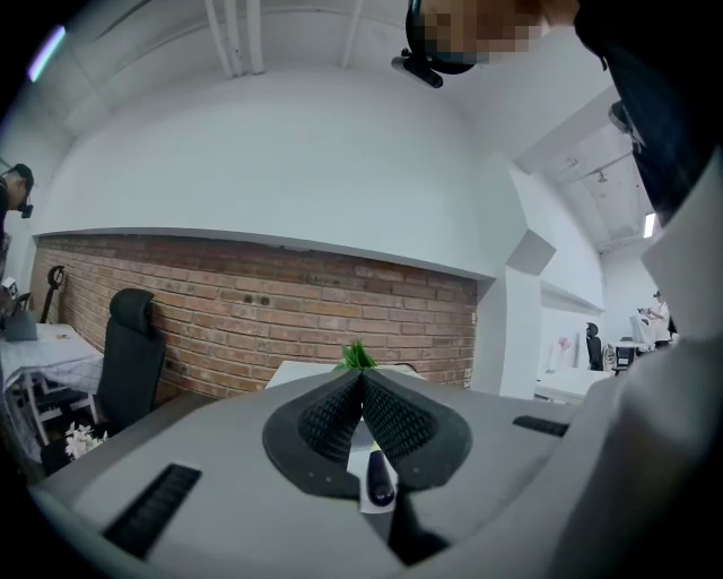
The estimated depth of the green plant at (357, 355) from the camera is 374 millimetres.
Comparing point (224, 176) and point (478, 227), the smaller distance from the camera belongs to point (224, 176).
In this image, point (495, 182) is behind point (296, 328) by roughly 107 millimetres.
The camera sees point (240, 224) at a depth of 501 millimetres.
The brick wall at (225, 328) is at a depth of 558 millimetres.
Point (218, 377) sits 521 millimetres from the camera.
